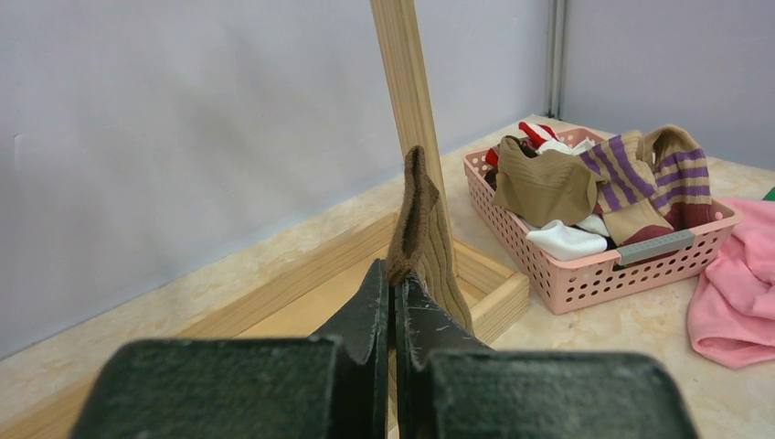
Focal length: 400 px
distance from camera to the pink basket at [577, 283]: 40.3 centimetres
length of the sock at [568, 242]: 6.5 centimetres
